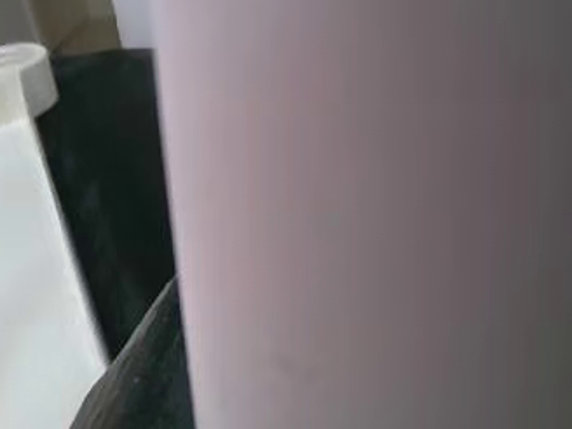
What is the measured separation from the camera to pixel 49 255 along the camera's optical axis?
0.31 m

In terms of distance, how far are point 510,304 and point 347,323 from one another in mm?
13

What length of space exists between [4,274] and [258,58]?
261 mm

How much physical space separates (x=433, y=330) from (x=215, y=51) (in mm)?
28

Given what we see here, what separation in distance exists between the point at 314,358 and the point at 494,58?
28 millimetres

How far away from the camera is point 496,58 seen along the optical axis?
0.156 feet

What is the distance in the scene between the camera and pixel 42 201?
0.35m

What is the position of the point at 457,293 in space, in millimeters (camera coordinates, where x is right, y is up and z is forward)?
(13, -6, 54)

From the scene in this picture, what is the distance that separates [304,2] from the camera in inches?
1.98

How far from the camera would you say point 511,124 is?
0.05m

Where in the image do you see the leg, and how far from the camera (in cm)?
(515, 166), 5.0 cm

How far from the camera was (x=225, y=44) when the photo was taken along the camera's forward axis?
0.179 feet

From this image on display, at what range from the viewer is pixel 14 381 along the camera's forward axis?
255mm

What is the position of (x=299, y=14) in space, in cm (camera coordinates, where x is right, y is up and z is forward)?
(0.1, 1.4, 5.1)

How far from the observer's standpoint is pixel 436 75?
49 millimetres
